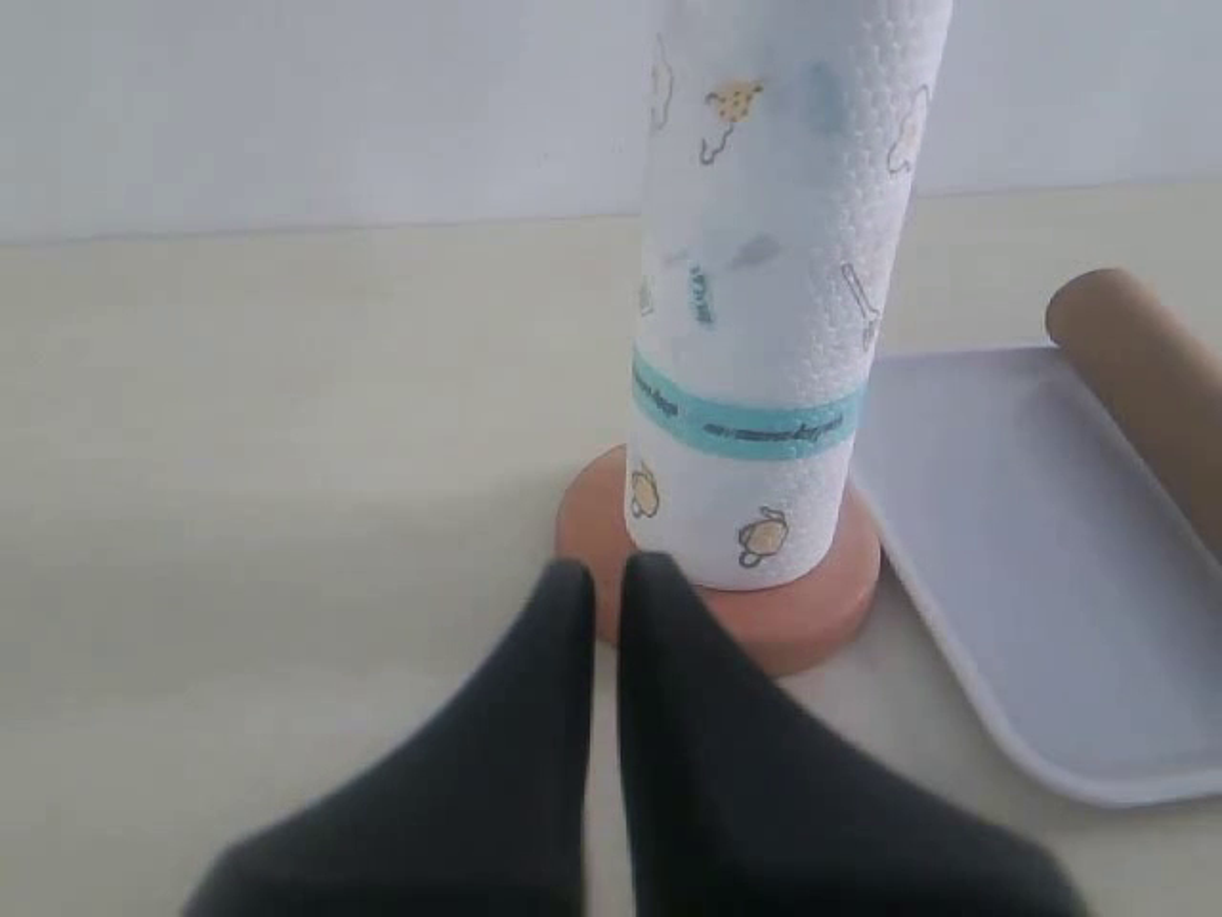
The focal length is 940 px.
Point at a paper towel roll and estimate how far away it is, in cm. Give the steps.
Pixel: (783, 289)
Opposite edges: (640, 282), (885, 298)
Apparent size = √((885 − 640)² + (298 − 282)²) = 246 px
Actual size ≈ 7.2 cm
Depth = focal length × actual size ÷ apparent size = 940 × 7.2 ÷ 246 = 27.5 cm
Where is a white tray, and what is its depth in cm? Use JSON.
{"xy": [1030, 575], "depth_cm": 38.6}
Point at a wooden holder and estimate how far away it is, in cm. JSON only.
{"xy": [833, 604], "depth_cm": 35.2}
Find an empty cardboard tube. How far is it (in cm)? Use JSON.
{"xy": [1156, 373], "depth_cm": 41.2}
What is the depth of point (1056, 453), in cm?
45.5
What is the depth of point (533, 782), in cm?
6.6
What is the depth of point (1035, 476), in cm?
44.1
